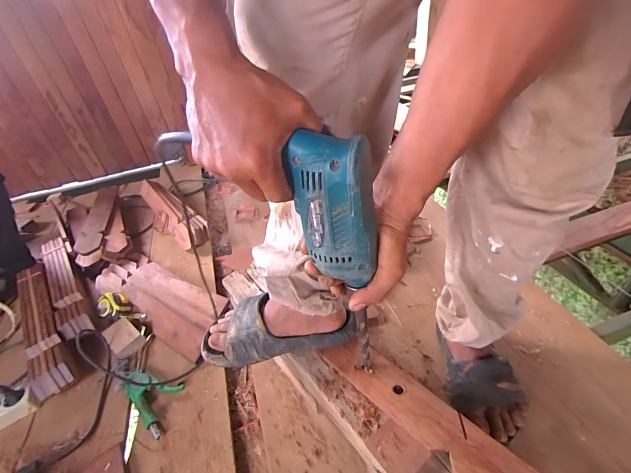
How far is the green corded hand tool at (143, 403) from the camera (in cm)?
63.7
